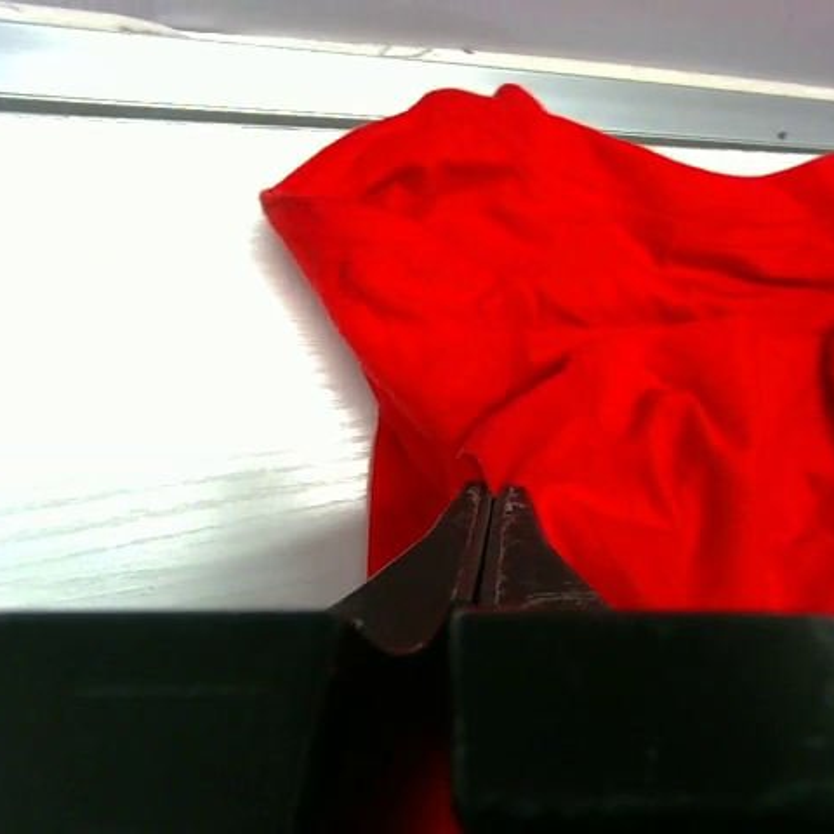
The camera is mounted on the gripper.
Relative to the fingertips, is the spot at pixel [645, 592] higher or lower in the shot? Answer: lower
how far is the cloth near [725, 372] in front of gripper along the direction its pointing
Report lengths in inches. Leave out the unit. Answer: 2.6
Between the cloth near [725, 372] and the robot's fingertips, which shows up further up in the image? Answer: the cloth near [725, 372]
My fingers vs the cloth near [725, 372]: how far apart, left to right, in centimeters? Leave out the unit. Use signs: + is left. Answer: -6.9
